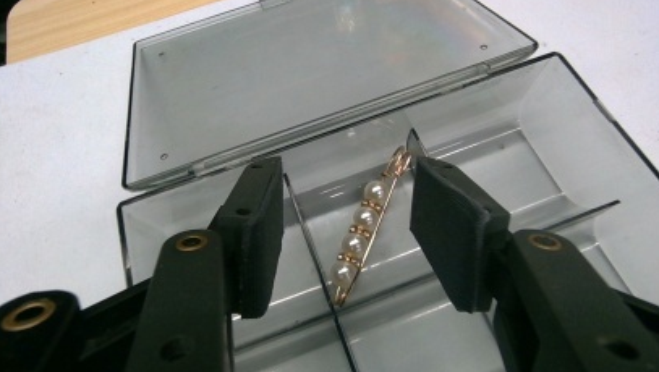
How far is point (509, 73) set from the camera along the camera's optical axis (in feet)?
0.472

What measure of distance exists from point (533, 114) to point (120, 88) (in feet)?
0.731

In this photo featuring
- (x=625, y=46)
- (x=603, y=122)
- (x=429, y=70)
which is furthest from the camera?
(x=625, y=46)

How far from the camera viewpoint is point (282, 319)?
0.484ft

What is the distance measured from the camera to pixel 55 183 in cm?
18.3

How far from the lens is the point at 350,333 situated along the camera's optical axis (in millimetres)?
145

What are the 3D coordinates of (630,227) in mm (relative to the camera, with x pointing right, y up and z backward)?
(116, -16, -136)

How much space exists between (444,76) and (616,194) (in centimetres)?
8.1

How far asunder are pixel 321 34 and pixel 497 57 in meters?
0.096

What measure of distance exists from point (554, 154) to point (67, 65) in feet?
0.907

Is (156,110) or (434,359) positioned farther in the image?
(156,110)

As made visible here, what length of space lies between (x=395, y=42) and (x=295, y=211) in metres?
0.101

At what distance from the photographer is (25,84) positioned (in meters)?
0.210

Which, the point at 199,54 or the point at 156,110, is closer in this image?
the point at 156,110

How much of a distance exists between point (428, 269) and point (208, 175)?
0.325ft

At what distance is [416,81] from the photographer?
158mm

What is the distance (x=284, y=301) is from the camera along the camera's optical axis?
0.150 meters

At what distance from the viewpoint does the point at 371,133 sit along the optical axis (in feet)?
0.496

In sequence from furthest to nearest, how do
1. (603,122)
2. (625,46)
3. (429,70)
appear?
(625,46) → (429,70) → (603,122)

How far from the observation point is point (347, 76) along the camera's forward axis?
175 millimetres

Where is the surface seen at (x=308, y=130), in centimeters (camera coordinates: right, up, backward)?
(-0.8, 2.2, -14.0)

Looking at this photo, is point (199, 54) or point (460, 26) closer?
point (460, 26)

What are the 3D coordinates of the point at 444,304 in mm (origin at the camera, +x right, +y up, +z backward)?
(48, -50, -147)
